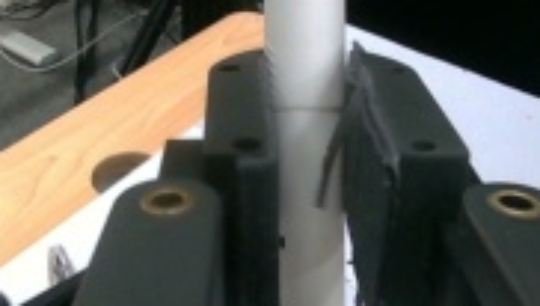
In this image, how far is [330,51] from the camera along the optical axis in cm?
10.6

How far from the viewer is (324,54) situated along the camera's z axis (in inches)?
4.14

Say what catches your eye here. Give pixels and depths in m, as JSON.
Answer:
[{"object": "pen", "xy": [304, 37], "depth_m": 0.104}]

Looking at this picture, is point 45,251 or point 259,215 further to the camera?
point 45,251

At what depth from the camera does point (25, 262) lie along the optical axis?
343 mm

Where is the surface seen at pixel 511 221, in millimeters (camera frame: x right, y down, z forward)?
(29, 8, 76)

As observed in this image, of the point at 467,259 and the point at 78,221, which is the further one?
the point at 78,221

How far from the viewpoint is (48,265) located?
0.342 meters

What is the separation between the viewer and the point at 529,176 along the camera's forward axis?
0.432 metres

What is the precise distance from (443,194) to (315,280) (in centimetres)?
2.8

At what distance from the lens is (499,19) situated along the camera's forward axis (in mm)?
1101

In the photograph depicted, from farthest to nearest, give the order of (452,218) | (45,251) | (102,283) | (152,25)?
1. (152,25)
2. (45,251)
3. (452,218)
4. (102,283)

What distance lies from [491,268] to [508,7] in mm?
1107

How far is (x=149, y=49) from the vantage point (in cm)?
151.2

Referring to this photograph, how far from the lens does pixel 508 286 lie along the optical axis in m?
0.067

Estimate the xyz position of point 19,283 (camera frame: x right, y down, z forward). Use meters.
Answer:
(-0.131, 0.068, 0.332)

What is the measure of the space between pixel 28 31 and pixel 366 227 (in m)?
1.828
